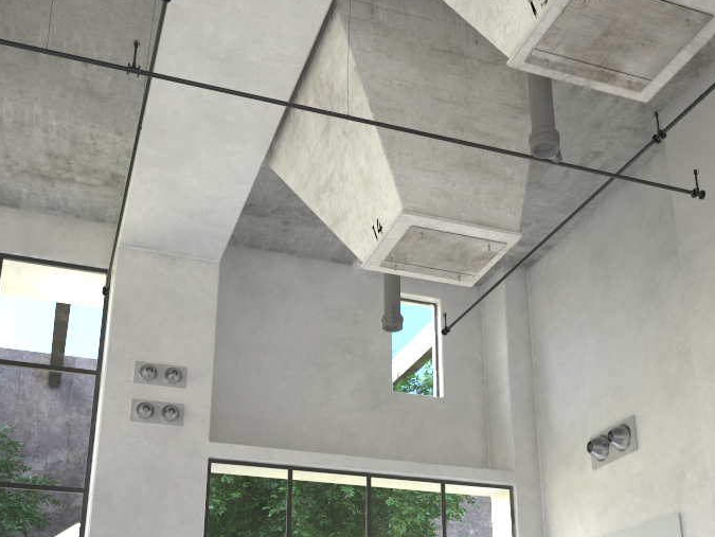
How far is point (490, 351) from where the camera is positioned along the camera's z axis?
15.0 meters

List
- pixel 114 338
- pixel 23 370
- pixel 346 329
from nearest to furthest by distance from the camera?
1. pixel 114 338
2. pixel 346 329
3. pixel 23 370

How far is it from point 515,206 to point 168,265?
236 inches

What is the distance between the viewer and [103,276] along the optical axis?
29.5m

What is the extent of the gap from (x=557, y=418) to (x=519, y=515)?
1.53 metres

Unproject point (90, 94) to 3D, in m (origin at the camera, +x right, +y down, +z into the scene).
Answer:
(-3.14, -2.01, 11.48)

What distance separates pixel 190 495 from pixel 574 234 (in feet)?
22.2

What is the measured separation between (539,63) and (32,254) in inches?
353

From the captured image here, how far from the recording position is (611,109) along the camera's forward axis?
11598mm

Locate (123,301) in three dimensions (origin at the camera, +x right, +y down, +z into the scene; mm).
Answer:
(-3163, 459, 12754)

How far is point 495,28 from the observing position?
703 centimetres

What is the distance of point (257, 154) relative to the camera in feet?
36.7

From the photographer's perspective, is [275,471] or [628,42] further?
[275,471]

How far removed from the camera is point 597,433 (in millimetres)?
12382

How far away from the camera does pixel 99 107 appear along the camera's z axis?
38.3 ft

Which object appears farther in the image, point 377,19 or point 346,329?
point 346,329

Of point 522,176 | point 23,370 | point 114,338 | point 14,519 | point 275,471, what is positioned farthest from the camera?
point 23,370

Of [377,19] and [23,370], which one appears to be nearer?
[377,19]

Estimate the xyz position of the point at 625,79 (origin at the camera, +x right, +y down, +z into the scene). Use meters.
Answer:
(1.96, -1.36, 6.99)

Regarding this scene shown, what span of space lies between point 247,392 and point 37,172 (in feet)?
13.5

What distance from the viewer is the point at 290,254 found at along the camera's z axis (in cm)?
1487

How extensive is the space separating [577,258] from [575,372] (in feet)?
5.62

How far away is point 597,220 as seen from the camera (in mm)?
13462
